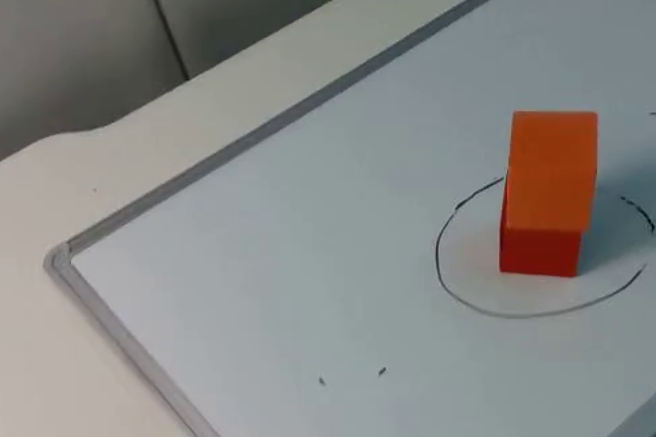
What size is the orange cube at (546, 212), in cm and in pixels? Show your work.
Actual span ≈ 10.6 cm
Opposite edges: (540, 274), (558, 111)
Span in the image = √((558 - 540)² + (274 - 111)²) = 164 px
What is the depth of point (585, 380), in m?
0.491
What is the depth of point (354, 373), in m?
0.510
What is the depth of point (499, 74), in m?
0.680
